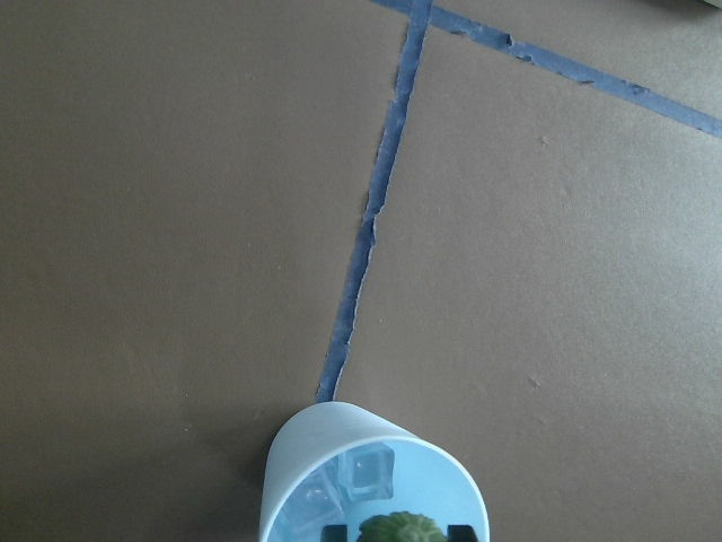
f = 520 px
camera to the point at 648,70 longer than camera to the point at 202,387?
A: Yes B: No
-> A
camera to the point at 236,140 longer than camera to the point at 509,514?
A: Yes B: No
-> B
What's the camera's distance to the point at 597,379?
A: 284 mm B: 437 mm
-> A
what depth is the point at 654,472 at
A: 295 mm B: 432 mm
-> A
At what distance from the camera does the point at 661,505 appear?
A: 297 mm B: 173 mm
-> A
